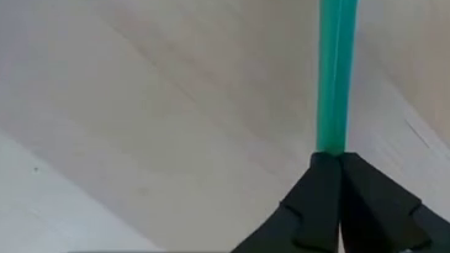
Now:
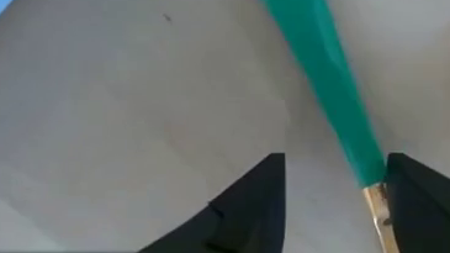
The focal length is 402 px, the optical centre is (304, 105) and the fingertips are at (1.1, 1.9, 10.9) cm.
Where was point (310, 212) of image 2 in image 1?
[267, 112]
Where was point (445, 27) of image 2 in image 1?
out of view
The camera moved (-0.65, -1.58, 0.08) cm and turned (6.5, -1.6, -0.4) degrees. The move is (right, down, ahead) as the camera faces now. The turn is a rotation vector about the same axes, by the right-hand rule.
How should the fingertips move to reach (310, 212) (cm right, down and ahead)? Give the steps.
In image 1: (267, 112)
Lens distortion: small
With the camera's turn undone = (267, 112) rotated by (-6.5, 1.6, 0.4) degrees = (278, 158)
Shift in y = 158 - 212 = -54 px
Pixels from centre = 158 - 105 = 53 px
Depth = (focal length * move down - pixels from centre * move ahead) / shift = (402 * (-1.58) - 53 * 0.08) / (-54) = (-635.16 - 4.24) / (-54) = -639.4 / (-54) = 11.8 cm
Right of the camera = (x - centre x) * depth / focal length = (310 - 304) * 11.8 / 402 = 0.2 cm
Down from the camera = (y - centre y) * depth / focal length = (212 - 105) * 11.8 / 402 = 3.1 cm
From the fingertips = (right, down, depth) - fingertips = (0.2, 3.1, 11.8) - (1.1, 1.9, 10.9) = (-0.9, 1.2, 0.9) cm
If I closed now, would that point be between the fingertips? maybe
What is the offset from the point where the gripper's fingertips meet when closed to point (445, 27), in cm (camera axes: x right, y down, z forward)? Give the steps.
In image 1: out of view, so can't triangulate
Estimated depth ~ 11.1 cm
Right of the camera = (x - centre x) * depth / focal length = (445 - 304) * 11.1 / 402 = 3.9 cm
Down from the camera = (y - centre y) * depth / focal length = (27 - 105) * 11.1 / 402 = -2.2 cm
From the fingertips = (right, down, depth) - fingertips = (3.9, -2.2, 11.1) - (1.1, 1.9, 10.9) = (2.8, -4.1, 0.2) cm
If I closed now, would that point be between the fingertips? no
